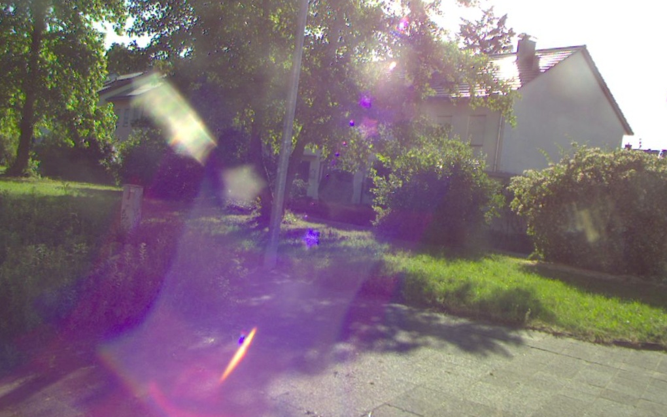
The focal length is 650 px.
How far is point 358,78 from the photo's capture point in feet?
51.5

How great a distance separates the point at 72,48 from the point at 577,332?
72.4 feet

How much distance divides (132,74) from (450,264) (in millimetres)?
8685

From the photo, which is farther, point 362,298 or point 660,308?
point 660,308

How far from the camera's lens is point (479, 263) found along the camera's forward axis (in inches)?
537

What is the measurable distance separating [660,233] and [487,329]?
8745mm

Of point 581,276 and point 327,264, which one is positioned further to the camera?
point 581,276

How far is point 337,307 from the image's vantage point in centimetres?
798

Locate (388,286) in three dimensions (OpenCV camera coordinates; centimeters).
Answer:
(79, 108, 932)

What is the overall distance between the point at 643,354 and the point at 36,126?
22.7 metres

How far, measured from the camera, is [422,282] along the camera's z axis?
32.0ft

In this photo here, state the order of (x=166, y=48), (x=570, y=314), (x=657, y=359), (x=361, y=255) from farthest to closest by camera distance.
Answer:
(x=166, y=48), (x=361, y=255), (x=570, y=314), (x=657, y=359)

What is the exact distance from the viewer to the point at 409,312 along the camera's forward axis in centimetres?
827

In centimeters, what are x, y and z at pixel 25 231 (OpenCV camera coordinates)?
(-377, 26, 779)

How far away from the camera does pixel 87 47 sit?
26.9 m

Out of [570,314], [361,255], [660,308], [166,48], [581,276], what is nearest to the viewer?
[570,314]

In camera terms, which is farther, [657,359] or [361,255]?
[361,255]

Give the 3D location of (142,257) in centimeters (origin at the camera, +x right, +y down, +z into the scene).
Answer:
(-193, 48, 646)

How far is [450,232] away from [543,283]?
6.44 metres

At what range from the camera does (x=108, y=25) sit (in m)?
26.9

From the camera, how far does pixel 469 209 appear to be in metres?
18.2

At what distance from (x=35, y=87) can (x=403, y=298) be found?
2060 cm

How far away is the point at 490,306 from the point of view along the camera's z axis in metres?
8.66
